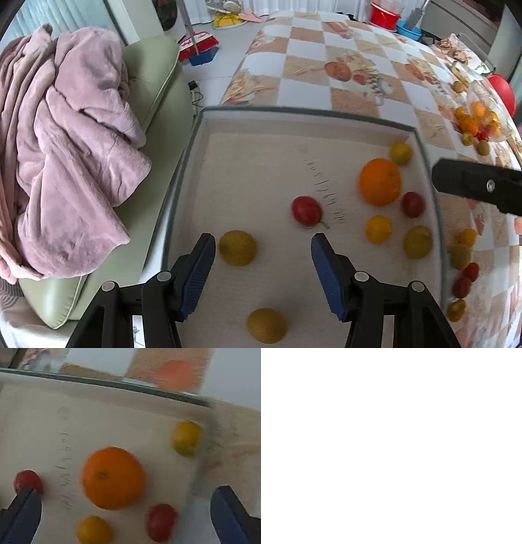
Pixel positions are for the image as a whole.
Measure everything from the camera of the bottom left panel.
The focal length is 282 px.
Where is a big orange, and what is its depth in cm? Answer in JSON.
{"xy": [114, 478], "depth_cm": 15.7}
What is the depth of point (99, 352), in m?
0.24
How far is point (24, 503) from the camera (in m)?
0.10
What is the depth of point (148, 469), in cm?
18.2
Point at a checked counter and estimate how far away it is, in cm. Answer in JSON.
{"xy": [246, 362], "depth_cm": 18.6}
